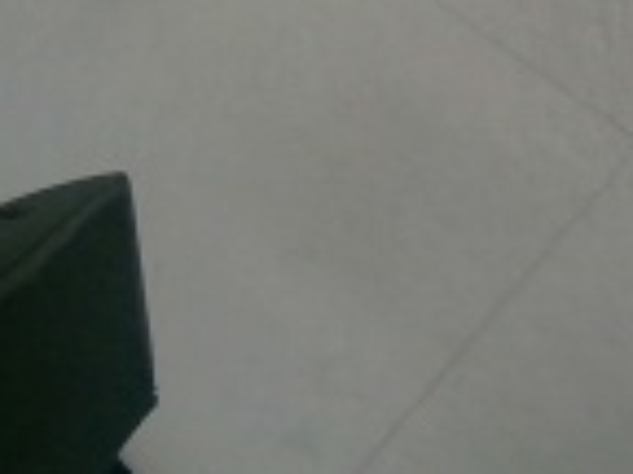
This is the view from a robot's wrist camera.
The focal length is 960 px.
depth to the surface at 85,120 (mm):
222
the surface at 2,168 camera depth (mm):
223
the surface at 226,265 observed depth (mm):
200
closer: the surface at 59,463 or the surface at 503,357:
surface at 59,463
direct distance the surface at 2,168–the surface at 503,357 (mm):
117
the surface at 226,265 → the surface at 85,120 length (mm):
50
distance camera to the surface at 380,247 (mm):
191
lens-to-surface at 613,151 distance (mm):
184
